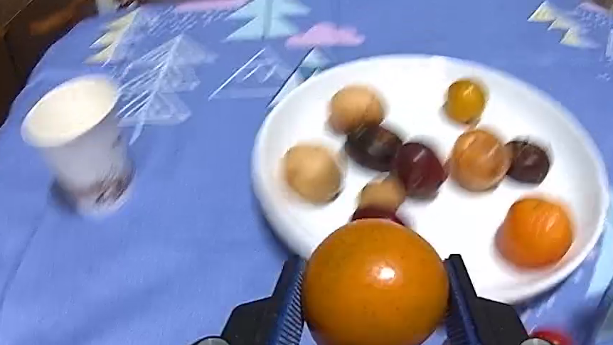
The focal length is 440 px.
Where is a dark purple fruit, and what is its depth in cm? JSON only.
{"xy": [372, 145], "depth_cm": 31.2}
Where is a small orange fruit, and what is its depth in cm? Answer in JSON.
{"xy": [377, 287], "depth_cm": 9.3}
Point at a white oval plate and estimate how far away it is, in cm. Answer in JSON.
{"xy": [459, 223], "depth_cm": 29.5}
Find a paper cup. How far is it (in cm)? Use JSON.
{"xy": [84, 171], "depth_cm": 24.9}
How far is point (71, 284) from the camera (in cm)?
23.3
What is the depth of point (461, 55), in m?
0.483
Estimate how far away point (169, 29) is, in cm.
49.4
